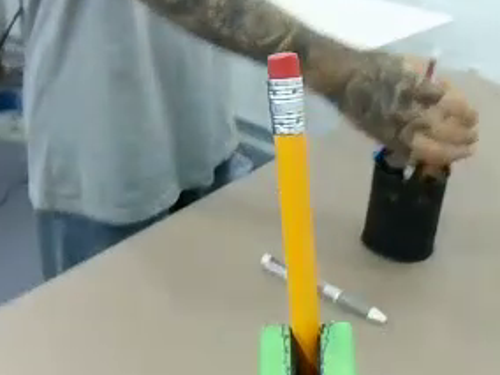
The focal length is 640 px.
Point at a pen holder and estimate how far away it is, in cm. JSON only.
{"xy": [405, 205], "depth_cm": 62.8}
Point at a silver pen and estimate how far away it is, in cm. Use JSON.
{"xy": [370, 316], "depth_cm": 57.1}
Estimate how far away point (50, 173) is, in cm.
78.9
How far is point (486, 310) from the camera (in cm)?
59.5
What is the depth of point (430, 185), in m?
0.618
